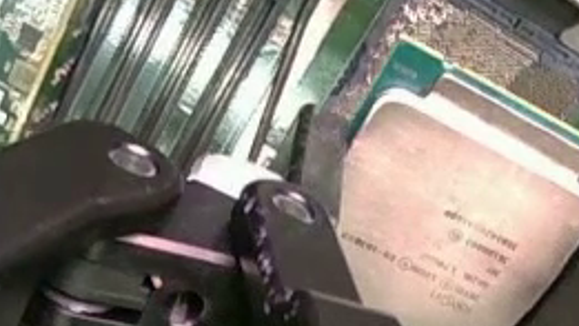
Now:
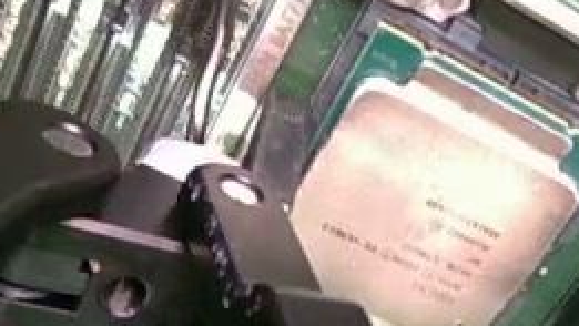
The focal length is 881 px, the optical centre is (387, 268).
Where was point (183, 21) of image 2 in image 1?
out of view
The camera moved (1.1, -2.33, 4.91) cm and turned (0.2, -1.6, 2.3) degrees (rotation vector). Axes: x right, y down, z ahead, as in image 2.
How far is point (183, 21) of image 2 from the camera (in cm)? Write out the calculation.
Match in image 1: out of view, so can't triangulate
Depth by eye ≈ 13.4 cm
